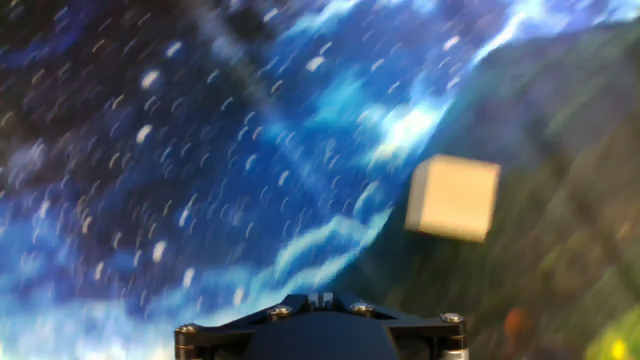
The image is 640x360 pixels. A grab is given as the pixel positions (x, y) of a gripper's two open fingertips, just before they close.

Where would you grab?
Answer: [[425, 154], [466, 244]]

